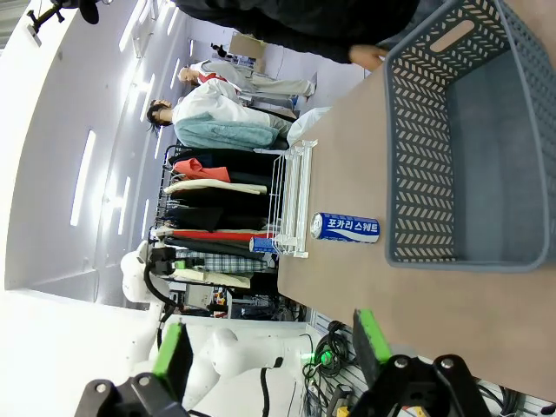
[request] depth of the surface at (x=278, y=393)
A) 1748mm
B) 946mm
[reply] B
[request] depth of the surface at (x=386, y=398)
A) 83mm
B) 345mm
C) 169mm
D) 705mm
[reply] A
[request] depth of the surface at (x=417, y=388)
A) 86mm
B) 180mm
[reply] A
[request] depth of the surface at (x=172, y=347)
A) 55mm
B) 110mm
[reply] B
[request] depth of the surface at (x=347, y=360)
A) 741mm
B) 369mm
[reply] A
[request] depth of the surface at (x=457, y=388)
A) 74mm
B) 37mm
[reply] A
